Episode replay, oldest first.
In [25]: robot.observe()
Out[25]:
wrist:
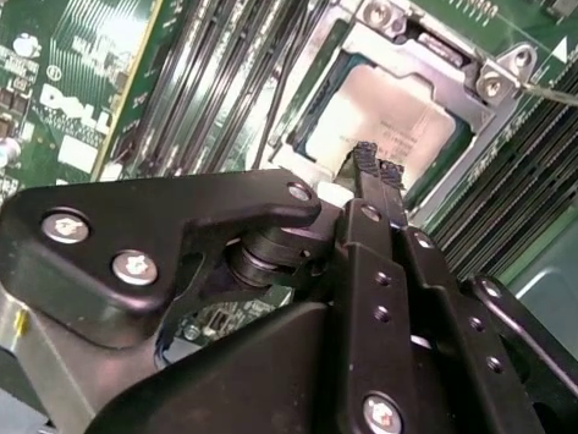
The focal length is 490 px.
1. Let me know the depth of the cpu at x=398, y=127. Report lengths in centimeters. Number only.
16.8
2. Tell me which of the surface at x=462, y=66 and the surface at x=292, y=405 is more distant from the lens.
surface at x=462, y=66
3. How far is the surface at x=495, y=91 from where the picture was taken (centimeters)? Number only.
15.9
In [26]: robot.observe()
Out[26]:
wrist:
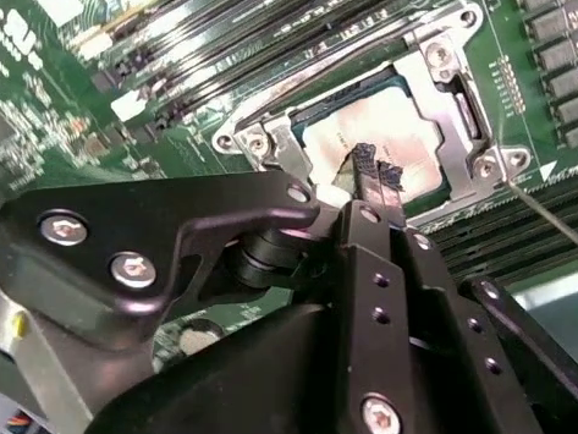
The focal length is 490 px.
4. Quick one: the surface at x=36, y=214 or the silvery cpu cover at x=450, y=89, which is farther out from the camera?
silvery cpu cover at x=450, y=89
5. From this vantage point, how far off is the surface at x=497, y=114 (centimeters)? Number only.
16.6
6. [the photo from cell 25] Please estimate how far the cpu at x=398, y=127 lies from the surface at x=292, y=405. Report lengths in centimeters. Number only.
12.2
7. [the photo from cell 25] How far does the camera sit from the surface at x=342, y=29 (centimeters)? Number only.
15.9
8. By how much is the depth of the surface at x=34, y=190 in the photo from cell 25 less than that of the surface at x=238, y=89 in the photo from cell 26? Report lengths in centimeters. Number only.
9.2
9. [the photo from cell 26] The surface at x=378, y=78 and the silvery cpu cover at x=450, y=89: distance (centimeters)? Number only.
2.5
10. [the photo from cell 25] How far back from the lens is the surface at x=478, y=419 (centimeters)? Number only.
7.1
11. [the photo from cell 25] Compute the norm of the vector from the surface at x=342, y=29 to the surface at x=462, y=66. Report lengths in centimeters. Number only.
4.2
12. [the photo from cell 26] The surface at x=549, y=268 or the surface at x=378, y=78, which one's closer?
surface at x=378, y=78
